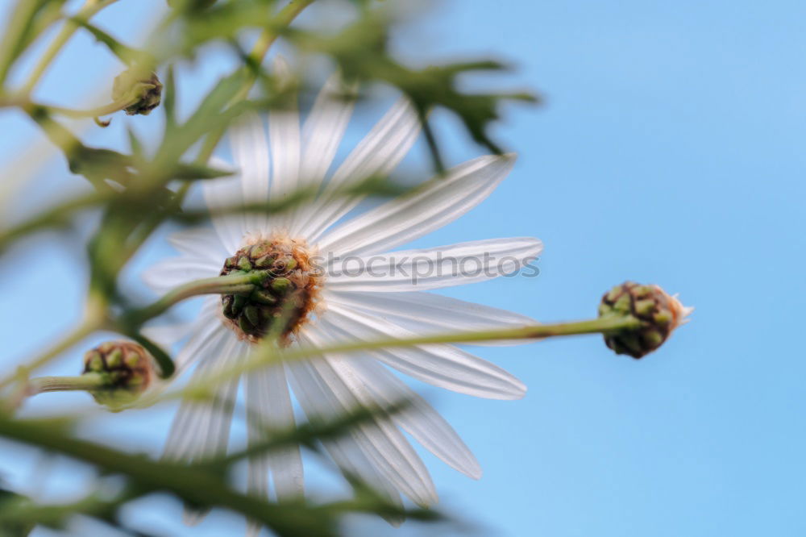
Weighing the unopened bud on stem at (646, 313) against the white daisy flower for camera distance, the nearer is the unopened bud on stem.
Weighing the white petal at (434, 266) against the spot at pixel (180, 158) for camera distance, the nearer is the spot at pixel (180, 158).
Weighing the spot at pixel (477, 118) against the spot at pixel (326, 237) for camera distance, the nearer is the spot at pixel (477, 118).
The spot at pixel (517, 247) lies at roughly 181 millimeters from the camera.
Going straight from the white petal at (434, 266) to the white daisy flower at (341, 300) covers 18 millimeters.
Measured in 3D, the distance from the spot at pixel (326, 237) to the unopened bud on stem at (646, 313) is 70 millimeters.
The distance of the spot at pixel (517, 247) from the spot at pixel (180, 158) is about 80 millimeters.
